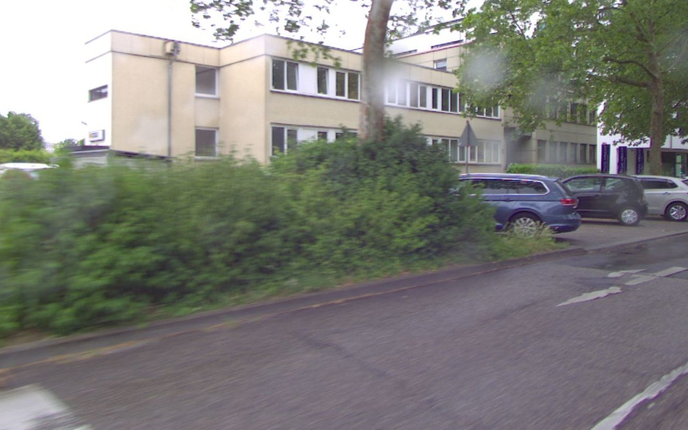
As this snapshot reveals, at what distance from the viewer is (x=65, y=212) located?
16.2 feet

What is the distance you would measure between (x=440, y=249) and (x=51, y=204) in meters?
5.83

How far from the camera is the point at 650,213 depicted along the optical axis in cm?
1653

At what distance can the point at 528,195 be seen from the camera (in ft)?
40.3

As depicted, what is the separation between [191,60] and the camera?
23989mm

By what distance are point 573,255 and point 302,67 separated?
53.4 ft

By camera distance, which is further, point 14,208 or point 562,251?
point 562,251

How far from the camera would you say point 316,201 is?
750 centimetres

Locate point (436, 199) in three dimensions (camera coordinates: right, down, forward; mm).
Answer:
(1497, -253, 9081)

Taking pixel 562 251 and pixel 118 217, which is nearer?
pixel 118 217

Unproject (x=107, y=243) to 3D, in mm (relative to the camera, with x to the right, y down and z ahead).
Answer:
(-2315, 276, 5250)

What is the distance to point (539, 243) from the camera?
1082cm

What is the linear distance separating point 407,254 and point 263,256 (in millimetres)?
2546

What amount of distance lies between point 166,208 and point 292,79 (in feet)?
61.3

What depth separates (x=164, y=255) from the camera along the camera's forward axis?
19.8 feet

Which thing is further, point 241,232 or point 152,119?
point 152,119

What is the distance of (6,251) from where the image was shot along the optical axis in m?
4.69

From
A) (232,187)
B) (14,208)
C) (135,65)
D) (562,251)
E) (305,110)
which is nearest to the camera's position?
(14,208)

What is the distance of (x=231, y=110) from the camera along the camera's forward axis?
80.6 feet

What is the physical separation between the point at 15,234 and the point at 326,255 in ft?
12.7

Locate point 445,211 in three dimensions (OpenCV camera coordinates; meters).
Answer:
(1.68, -0.06, 9.37)

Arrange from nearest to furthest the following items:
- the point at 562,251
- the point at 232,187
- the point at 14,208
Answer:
1. the point at 14,208
2. the point at 232,187
3. the point at 562,251

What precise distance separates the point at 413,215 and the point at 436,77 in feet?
77.4
